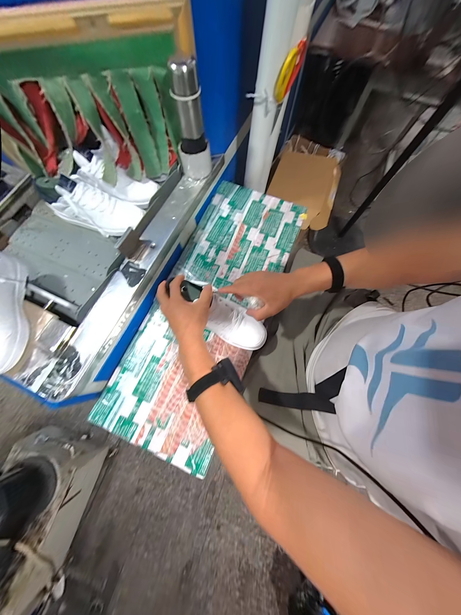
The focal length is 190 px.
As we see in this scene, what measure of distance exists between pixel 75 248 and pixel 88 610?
5.089 ft

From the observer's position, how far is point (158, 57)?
43.2 cm

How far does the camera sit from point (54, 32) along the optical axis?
384 millimetres

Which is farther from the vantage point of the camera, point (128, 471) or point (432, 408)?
point (128, 471)

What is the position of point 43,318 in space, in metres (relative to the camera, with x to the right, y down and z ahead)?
(-0.457, 0.026, 0.473)

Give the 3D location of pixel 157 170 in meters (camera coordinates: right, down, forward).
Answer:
(-0.229, -0.429, 0.608)

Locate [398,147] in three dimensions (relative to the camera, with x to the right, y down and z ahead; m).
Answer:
(1.267, -1.210, 1.463)

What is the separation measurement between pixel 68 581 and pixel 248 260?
1662 mm

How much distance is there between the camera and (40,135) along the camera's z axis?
1.676 ft

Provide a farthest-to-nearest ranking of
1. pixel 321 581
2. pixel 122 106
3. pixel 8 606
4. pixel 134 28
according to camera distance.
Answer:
pixel 8 606
pixel 122 106
pixel 134 28
pixel 321 581

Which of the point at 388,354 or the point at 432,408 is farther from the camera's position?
the point at 388,354

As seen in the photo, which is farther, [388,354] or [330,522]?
[388,354]

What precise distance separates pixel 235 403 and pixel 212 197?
2.143 feet

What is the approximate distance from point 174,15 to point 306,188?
100.2 cm

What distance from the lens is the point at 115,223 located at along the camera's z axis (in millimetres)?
569

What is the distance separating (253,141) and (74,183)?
0.555 metres

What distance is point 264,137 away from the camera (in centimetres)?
62.7

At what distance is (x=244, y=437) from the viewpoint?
10.54 inches

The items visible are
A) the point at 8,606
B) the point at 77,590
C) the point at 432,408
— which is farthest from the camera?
the point at 77,590

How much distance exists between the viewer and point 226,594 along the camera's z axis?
0.900 meters

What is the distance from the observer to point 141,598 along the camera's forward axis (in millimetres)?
883

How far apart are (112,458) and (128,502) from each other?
0.230 meters

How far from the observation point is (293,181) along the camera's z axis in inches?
44.74
